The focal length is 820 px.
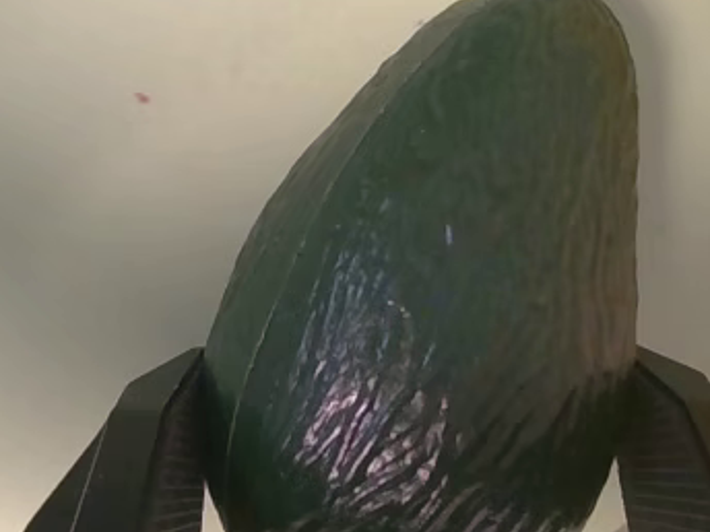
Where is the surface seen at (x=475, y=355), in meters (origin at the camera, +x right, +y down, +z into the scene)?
(0.014, 0.011, 0.095)

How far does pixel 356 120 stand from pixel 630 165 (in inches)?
1.47

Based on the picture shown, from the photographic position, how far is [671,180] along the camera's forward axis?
13.8cm

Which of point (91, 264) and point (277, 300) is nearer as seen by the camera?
point (277, 300)

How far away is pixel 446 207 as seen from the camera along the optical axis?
0.10 metres

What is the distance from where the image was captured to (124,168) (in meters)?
0.13

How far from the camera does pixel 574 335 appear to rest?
101mm

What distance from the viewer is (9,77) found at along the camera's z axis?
12.8cm

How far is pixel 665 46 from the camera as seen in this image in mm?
133

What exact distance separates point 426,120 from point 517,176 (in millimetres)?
13

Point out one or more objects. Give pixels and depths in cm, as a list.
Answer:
- avocado (426, 324): 9.5 cm

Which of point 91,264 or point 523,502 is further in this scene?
point 91,264

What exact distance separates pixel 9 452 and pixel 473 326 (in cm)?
9.2

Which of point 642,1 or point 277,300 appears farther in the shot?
point 642,1

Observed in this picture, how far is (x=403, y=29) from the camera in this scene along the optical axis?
130 millimetres

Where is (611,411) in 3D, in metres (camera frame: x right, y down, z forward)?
(0.034, 0.019, 0.107)

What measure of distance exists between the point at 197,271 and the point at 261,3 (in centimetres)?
4.4

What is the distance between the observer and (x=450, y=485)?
96mm
